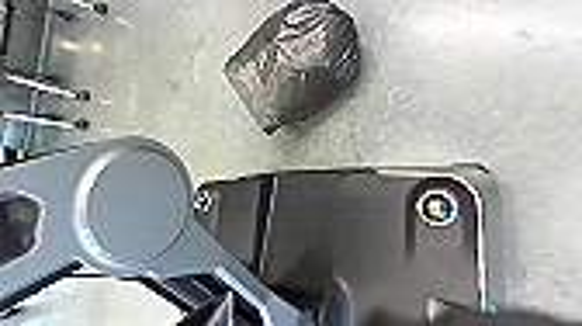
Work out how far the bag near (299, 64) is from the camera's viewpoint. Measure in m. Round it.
0.74 m
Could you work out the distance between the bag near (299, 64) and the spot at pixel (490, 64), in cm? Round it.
42 cm
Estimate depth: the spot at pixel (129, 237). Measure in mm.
292 mm
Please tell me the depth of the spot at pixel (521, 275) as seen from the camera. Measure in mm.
616 mm
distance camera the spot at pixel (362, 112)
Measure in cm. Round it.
84 cm
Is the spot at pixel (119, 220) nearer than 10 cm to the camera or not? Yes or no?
no
